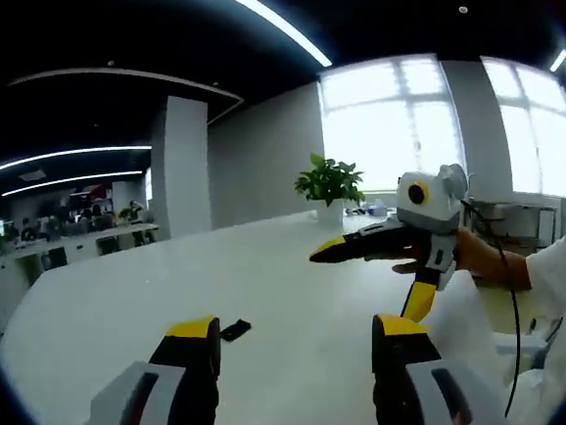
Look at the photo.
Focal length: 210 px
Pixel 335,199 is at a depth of 1.01 metres.
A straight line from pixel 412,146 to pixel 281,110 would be 1.94 metres long.
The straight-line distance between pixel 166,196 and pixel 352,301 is 2.74 metres.
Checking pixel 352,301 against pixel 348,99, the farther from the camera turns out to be pixel 348,99.
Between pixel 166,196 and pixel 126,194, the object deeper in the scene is pixel 126,194.
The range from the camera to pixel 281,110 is 2.89 metres.
